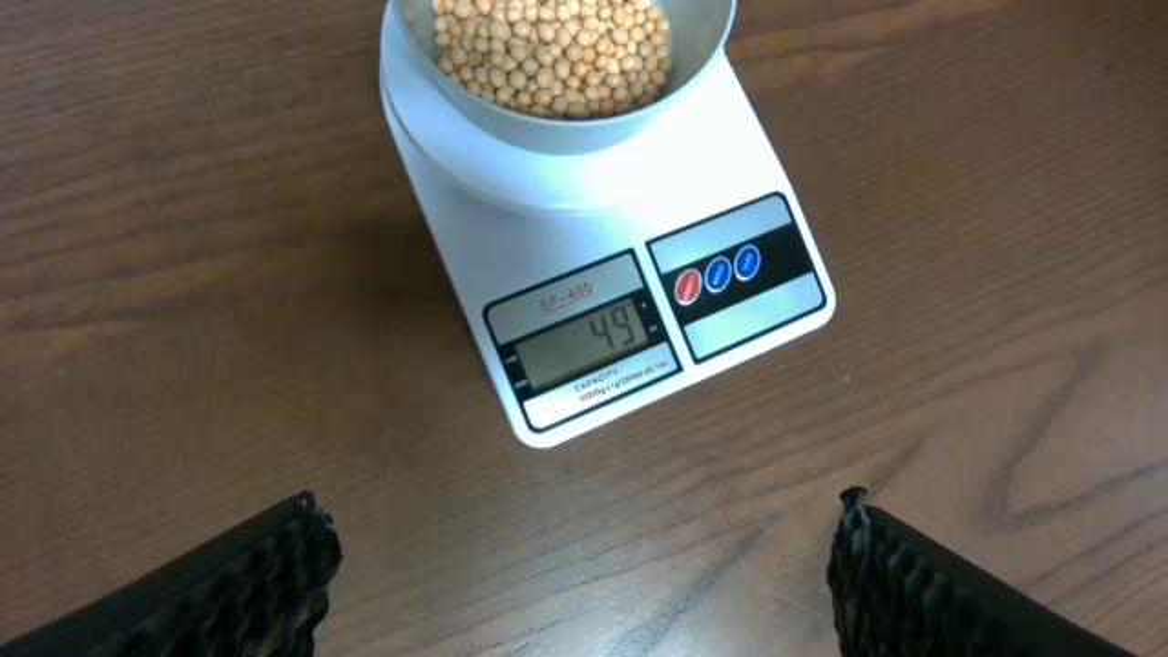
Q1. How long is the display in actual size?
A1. 0.051 m.

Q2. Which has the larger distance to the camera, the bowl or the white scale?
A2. The white scale.

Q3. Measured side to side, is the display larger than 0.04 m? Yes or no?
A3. No.

